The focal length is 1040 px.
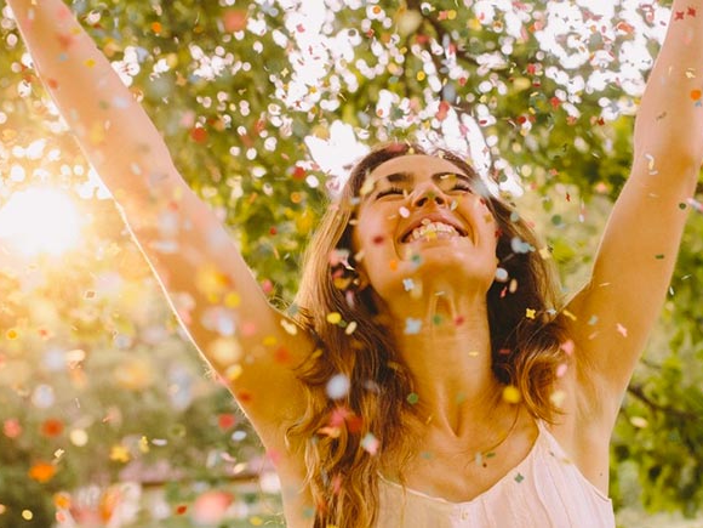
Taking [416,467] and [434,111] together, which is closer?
[416,467]

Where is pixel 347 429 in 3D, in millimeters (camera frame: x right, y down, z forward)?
(-8, 348, 2199)

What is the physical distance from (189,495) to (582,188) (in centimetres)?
219

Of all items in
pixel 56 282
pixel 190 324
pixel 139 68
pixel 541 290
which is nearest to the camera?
pixel 190 324

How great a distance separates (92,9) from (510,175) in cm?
176

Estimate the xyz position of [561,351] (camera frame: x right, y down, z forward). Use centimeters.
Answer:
(48, 20, 234)

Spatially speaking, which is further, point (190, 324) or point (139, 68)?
point (139, 68)

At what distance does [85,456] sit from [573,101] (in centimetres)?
1165

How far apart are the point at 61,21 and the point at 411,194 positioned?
0.80 meters

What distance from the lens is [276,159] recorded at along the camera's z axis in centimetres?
439

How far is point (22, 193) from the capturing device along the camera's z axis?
452 cm

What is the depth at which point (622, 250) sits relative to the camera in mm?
2321

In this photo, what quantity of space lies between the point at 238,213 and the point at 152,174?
239 centimetres

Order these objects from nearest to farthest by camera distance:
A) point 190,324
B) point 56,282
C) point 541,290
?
point 190,324, point 541,290, point 56,282

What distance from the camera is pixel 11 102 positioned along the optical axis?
4.64 m

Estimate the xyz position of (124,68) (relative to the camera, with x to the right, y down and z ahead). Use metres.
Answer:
(-0.87, -0.76, 4.14)

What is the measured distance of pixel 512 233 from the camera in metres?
2.64

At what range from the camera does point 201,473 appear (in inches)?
217

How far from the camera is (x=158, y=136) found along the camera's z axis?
2243 millimetres

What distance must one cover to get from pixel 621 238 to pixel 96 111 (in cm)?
117

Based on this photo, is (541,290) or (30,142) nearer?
(541,290)

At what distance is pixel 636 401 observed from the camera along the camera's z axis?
4798mm

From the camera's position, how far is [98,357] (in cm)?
1314
